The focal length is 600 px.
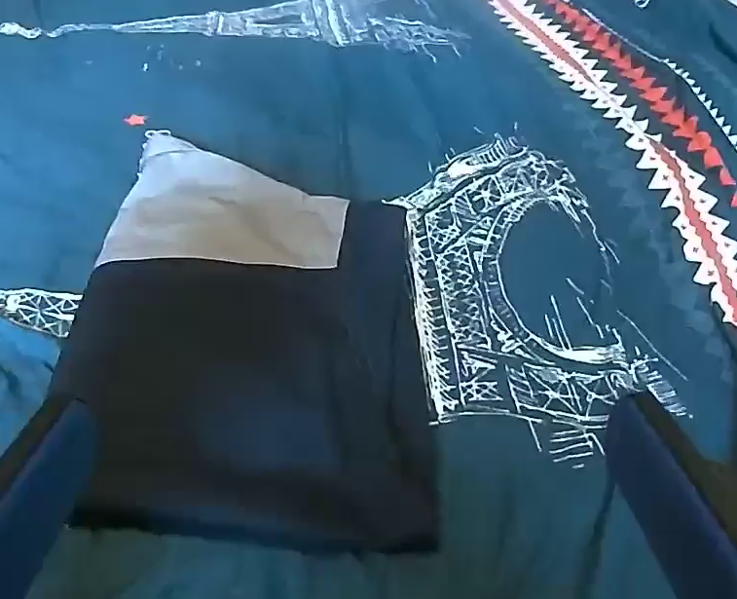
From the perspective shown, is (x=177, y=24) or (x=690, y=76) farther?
(x=177, y=24)

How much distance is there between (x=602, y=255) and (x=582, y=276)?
0.03m

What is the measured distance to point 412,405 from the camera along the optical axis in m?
0.40

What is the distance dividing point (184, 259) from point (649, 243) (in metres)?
0.41

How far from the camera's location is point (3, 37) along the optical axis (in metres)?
0.77

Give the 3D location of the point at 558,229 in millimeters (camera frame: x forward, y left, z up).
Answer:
(516, -171, 60)

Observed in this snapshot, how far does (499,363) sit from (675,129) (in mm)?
401

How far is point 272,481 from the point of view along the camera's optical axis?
34.1cm

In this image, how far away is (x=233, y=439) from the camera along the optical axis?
0.36m

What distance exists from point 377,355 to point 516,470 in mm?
126

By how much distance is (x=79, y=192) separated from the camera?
1.785 feet

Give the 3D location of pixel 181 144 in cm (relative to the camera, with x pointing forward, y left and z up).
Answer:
(56.0, 18.6, 15.2)

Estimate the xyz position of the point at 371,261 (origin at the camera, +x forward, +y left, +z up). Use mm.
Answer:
(482, -2, 31)

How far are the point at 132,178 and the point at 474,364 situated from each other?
1.251ft

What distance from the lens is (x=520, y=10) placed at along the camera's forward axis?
2.913 ft

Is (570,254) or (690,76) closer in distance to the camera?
(570,254)

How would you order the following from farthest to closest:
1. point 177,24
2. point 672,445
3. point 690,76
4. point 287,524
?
point 177,24 → point 690,76 → point 287,524 → point 672,445

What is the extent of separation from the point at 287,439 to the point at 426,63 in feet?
1.83

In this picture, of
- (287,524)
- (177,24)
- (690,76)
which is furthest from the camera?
(177,24)

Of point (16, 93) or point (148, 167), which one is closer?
point (148, 167)

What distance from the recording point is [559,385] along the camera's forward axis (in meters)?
0.42

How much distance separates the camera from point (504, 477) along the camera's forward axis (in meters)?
0.37

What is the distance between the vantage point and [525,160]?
0.59 m
